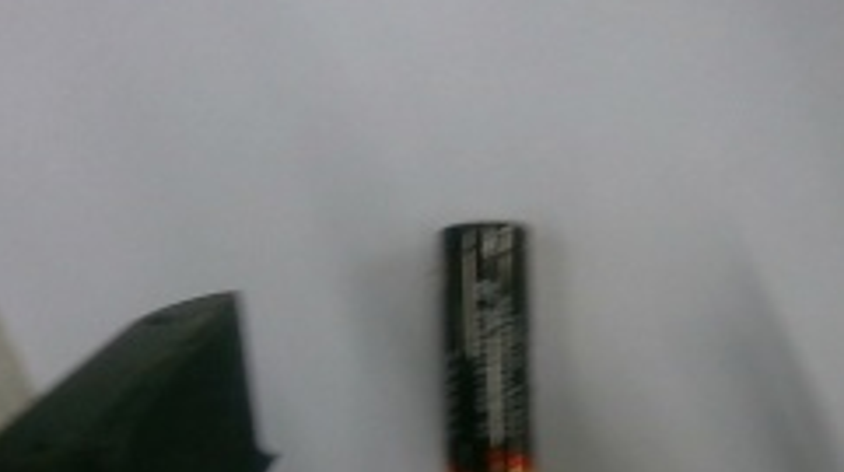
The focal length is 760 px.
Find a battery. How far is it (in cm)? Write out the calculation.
Location: (492, 389)
Endpoints: (447, 391), (528, 388)
Size in pixels = √((528 − 447)² + (391 − 388)²) = 81 px
Real size ≈ 1.2 cm
Distance from the camera = focal length × real size / size in pixels = 760 × 1.2 / 81 = 11.3 cm
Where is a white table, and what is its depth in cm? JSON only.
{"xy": [754, 138], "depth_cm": 12.2}
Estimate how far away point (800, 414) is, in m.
0.121
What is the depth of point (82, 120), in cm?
12.7
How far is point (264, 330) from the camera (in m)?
0.125
